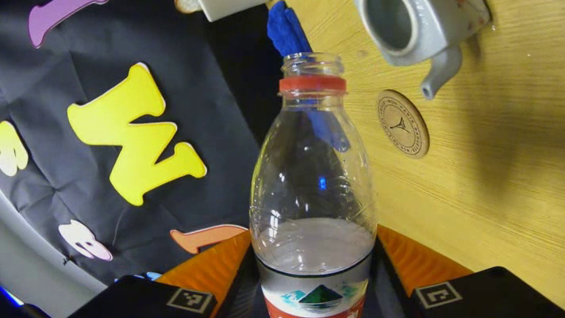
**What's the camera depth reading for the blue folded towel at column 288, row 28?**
454 mm.

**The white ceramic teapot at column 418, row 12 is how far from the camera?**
87 mm.

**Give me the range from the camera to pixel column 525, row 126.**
112 mm.

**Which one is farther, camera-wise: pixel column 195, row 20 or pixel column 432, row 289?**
Pixel column 195, row 20.

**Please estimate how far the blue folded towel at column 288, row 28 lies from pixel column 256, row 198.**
474 mm.

